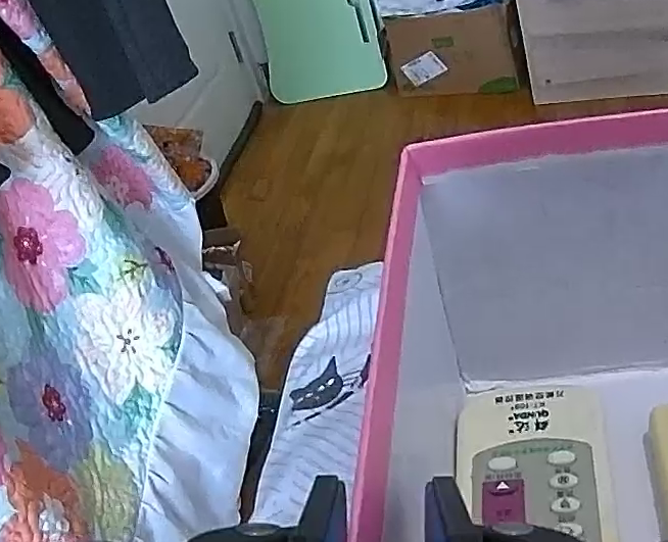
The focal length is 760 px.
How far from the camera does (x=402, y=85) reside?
7.428 feet

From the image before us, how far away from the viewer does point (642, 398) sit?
264mm

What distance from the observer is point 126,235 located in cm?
104.0

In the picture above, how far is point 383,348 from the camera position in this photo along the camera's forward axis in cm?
17.5

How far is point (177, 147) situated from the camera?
166.9cm

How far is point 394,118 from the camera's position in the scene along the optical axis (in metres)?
2.190

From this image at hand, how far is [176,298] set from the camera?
3.607 feet

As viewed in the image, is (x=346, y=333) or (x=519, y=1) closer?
(x=346, y=333)

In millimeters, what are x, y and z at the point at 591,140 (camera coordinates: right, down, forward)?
(80, -42, 224)

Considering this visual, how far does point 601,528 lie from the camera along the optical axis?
21.3 centimetres

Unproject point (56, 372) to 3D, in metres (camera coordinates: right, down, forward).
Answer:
(-0.363, 0.128, 0.935)

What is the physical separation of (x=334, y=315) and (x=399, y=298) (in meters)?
0.158

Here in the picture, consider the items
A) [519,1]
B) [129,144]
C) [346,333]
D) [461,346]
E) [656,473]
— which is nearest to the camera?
[656,473]

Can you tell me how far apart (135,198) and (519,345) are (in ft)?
2.962

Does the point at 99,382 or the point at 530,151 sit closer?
the point at 530,151

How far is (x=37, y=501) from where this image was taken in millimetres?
781

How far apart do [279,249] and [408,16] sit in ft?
2.668

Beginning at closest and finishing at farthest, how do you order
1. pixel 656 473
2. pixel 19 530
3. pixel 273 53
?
pixel 656 473 < pixel 19 530 < pixel 273 53

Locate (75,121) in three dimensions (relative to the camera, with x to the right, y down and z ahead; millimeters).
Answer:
(-356, -207, 984)

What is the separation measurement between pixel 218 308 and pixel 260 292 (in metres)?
0.486

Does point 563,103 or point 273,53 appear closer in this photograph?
point 563,103

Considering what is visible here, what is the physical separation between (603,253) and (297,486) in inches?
5.54

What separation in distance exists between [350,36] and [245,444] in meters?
1.558
